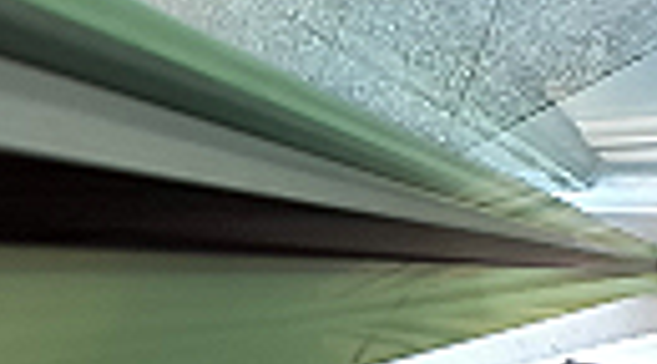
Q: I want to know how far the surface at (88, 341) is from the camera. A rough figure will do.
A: 14 cm
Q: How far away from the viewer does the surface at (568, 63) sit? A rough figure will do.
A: 95 cm
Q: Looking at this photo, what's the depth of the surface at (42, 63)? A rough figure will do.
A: 13 cm
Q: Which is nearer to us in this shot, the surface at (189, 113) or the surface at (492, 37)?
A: the surface at (189, 113)
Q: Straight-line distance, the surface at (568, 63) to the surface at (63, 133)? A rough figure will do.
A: 104 cm
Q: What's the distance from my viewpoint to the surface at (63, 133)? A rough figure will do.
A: 13 cm
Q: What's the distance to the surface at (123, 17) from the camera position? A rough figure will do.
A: 15 cm
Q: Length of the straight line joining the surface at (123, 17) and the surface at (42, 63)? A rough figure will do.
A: 3 cm
